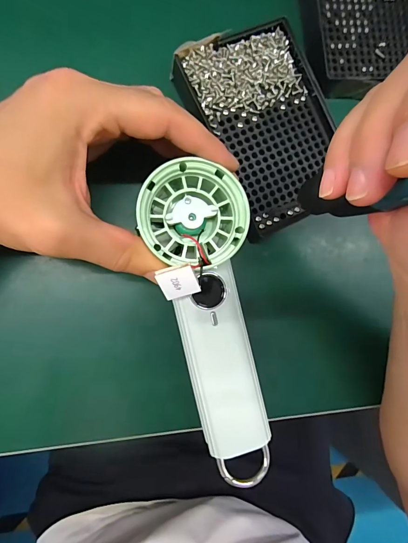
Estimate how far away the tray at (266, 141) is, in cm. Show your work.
Edge pixels: (217, 33), (305, 217)
Real size: about 14.5 cm
Apparent size = sqrt((305 - 217)^2 + (217 - 33)^2) = 204 px
Focal length: about 330 px
Depth = focal length * real size / apparent size = 330 * 14.5 / 204 = 23.5 cm
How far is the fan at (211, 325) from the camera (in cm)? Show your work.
Edge pixels: (197, 156), (228, 484)
Real size: about 19.1 cm
Apparent size = sqrt((228 - 197)^2 + (484 - 156)^2) = 329 px
Depth = focal length * real size / apparent size = 330 * 19.1 / 329 = 19.2 cm
